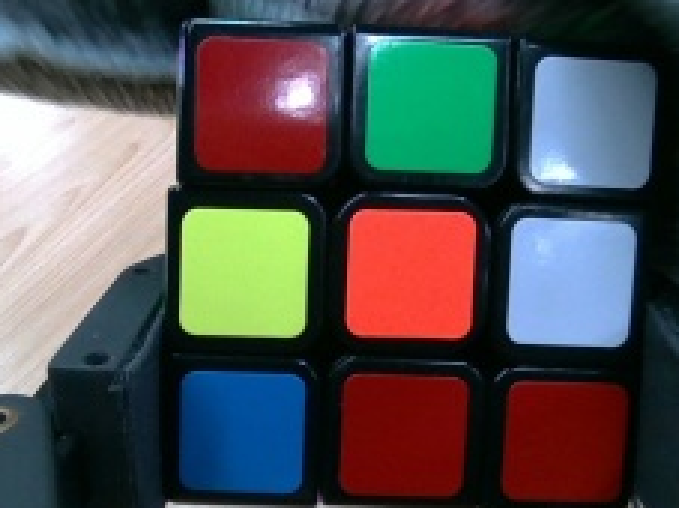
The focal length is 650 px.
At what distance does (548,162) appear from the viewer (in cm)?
8.4

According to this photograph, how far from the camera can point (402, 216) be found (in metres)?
0.084

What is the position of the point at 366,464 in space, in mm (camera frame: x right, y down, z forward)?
(3, 28, 83)

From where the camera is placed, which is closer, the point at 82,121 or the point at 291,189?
the point at 291,189

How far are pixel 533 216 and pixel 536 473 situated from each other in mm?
33

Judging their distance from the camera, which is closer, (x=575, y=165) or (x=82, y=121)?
(x=575, y=165)

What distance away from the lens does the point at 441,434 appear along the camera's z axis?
0.083m

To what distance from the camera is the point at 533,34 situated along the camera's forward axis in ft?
0.277

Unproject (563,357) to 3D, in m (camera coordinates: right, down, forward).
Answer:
(0.029, 0.013, 0.084)

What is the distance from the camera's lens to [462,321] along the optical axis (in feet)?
0.276

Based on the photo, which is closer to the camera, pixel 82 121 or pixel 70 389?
pixel 70 389

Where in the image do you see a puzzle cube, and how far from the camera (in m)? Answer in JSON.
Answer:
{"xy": [408, 264], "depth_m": 0.084}

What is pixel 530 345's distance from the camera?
84mm

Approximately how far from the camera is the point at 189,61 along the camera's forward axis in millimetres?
81

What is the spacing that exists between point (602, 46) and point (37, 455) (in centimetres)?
8.1

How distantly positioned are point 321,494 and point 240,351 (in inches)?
0.86

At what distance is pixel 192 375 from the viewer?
0.083 m
